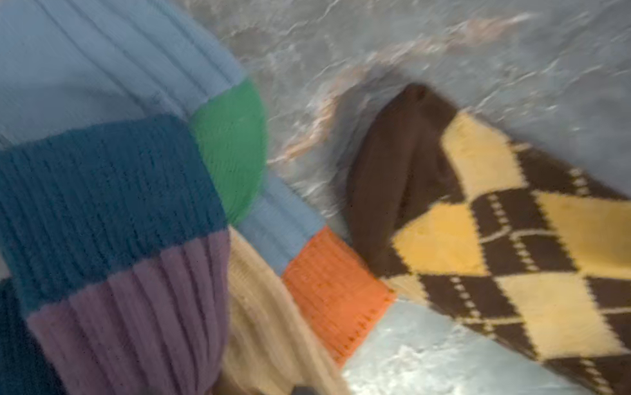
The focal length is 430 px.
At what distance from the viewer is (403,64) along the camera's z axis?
195 millimetres

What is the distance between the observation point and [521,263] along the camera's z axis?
0.203 meters

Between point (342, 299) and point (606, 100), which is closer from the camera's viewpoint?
point (342, 299)

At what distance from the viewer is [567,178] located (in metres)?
0.198

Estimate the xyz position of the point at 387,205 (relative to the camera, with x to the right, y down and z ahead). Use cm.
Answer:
(2.4, 0.2, 17.3)

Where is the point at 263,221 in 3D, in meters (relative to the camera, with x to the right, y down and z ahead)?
(-0.022, 0.009, 0.180)

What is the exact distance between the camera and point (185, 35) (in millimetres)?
157

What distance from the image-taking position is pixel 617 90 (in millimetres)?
220

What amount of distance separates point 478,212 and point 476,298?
0.033 metres

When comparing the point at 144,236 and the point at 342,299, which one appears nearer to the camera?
the point at 144,236

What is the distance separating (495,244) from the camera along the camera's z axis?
199 millimetres

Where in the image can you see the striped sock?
[126,296]

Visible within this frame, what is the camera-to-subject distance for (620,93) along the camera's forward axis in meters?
0.221

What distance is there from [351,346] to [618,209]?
0.370 ft

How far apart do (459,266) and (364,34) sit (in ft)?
0.319

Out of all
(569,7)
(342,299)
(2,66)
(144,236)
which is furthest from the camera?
(569,7)

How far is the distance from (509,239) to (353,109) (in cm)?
7.9

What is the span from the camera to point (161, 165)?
11.8 centimetres
